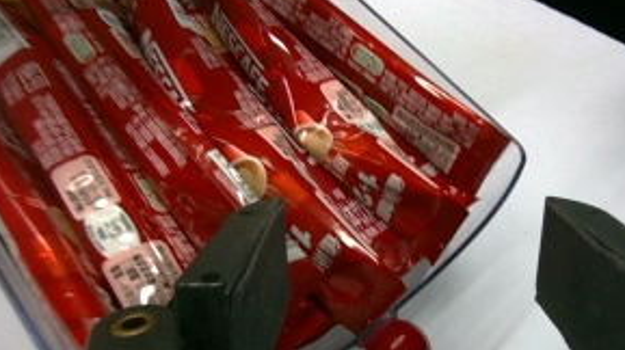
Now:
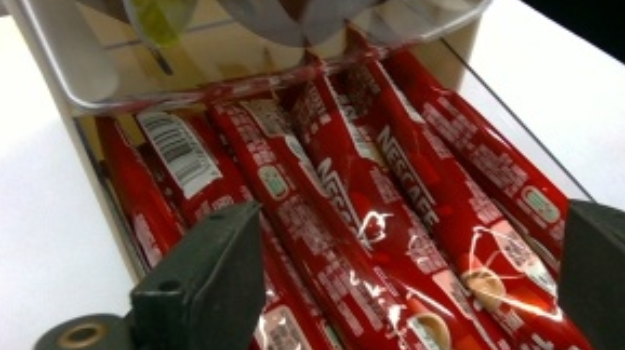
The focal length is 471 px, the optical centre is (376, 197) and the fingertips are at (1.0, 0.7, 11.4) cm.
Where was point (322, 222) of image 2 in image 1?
[130, 79]
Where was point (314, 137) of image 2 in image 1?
[134, 11]
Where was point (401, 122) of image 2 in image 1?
out of view
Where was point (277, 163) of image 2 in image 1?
[86, 30]
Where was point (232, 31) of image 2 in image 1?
out of view
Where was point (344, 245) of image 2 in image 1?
[154, 100]
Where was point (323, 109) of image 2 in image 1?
out of view
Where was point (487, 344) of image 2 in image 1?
[304, 178]
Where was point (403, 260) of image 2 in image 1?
[225, 117]
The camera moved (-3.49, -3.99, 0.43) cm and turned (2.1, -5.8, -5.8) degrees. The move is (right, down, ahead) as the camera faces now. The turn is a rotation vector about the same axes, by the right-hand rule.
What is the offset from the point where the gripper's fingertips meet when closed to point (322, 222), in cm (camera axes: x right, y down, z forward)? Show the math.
Same point in image 1: (130, 79)
Lens distortion: small
With the camera's turn undone = (130, 79) rotated by (-2.1, 5.8, 5.8) degrees = (201, 81)
Shift in y = 81 - 222 = -141 px
Pixels from centre = 81 - 197 = -116 px
Depth = (focal length * move down - pixels from centre * move ahead) / shift = (471 * (-3.99) - (-116) * 0.43) / (-141) = (-1879.29 - (-49.88)) / (-141) = -1829.41 / (-141) = 13.0 cm
Right of the camera = (x - centre x) * depth / focal length = (322 - 376) * 13.0 / 471 = -1.5 cm
Down from the camera = (y - centre y) * depth / focal length = (222 - 197) * 13.0 / 471 = 0.7 cm
From the fingertips = (right, down, depth) - fingertips = (-1.5, 0.7, 13.0) - (1.0, 0.7, 11.4) = (-2.5, 0.0, 1.6) cm
Would closing now pinch that exact spot? no
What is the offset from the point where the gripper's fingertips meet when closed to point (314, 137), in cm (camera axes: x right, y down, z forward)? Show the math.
Same point in image 1: (134, 11)
Lens distortion: small
With the camera's turn undone = (134, 11) rotated by (-2.1, 5.8, 5.8) degrees = (212, 18)
Shift in y = 18 - 137 = -119 px
Pixels from centre = 18 - 197 = -179 px
Depth = (focal length * move down - pixels from centre * move ahead) / shift = (471 * (-3.99) - (-179) * 0.43) / (-119) = (-1879.29 - (-76.97)) / (-119) = -1802.32 / (-119) = 15.1 cm
Right of the camera = (x - centre x) * depth / focal length = (314 - 376) * 15.1 / 471 = -2.0 cm
Down from the camera = (y - centre y) * depth / focal length = (137 - 197) * 15.1 / 471 = -1.9 cm
From the fingertips = (right, down, depth) - fingertips = (-2.0, -1.9, 15.1) - (1.0, 0.7, 11.4) = (-3.0, -2.6, 3.7) cm
Would closing now pinch that exact spot? no
